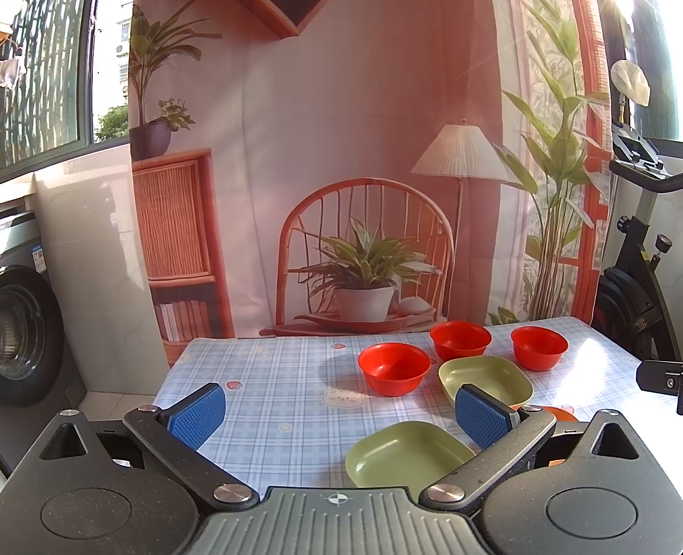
Prompt: What's the distance from my viewpoint to the spot at pixel (483,374)?
Response: 60.6 centimetres

Prompt: Identify whichever of the spot at pixel (92,141) and the spot at pixel (63,433) lies farther from the camera.
Response: The spot at pixel (92,141)

Prompt: distance camera the spot at pixel (512,398)
Response: 53.8 centimetres

